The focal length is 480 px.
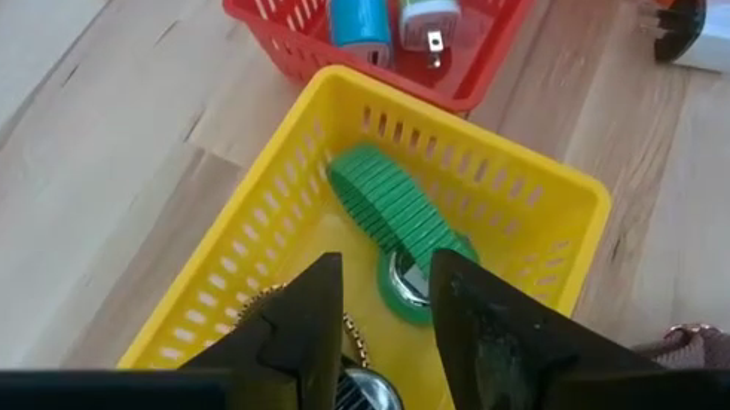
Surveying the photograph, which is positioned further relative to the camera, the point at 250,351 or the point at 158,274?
the point at 158,274

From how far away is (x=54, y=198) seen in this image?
22.5 cm

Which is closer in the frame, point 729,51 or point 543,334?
point 543,334

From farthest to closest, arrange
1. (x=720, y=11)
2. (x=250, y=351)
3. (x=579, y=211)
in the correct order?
(x=720, y=11) > (x=579, y=211) > (x=250, y=351)

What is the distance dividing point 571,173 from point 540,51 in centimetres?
11.2

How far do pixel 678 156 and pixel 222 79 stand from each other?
0.743 ft

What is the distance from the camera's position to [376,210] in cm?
18.1

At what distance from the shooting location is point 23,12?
264 millimetres

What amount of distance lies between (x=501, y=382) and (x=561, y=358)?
0.013 meters

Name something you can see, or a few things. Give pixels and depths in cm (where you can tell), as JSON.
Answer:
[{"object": "ridged green strip", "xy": [391, 199], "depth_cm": 18.0}, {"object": "blue plug adapter", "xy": [359, 15], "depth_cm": 22.0}, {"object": "fine chain", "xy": [357, 340]}]

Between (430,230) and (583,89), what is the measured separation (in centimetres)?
12.6

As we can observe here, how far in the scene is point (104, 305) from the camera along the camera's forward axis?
0.208m

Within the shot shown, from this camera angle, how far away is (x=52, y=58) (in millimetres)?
253

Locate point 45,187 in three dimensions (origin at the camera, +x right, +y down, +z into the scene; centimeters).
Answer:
(-15.6, -0.8, 22.7)

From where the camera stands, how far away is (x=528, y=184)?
17.5cm

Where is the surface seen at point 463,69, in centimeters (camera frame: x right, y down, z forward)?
(4.9, -6.9, 24.4)

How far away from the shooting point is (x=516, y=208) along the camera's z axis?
0.189 m

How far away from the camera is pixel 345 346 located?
19.2 cm
